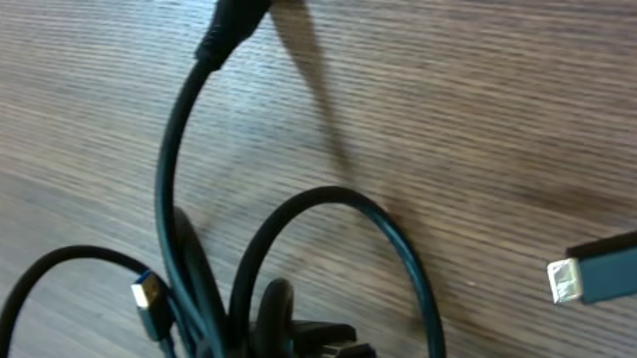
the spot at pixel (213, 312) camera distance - 11.2cm
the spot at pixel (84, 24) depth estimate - 20.2cm
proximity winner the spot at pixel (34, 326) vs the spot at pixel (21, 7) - the spot at pixel (21, 7)
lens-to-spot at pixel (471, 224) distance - 15.5cm
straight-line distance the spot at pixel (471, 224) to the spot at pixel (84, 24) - 18.6cm
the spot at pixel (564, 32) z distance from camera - 13.8cm
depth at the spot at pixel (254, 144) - 18.0cm
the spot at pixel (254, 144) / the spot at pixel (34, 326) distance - 20.3cm
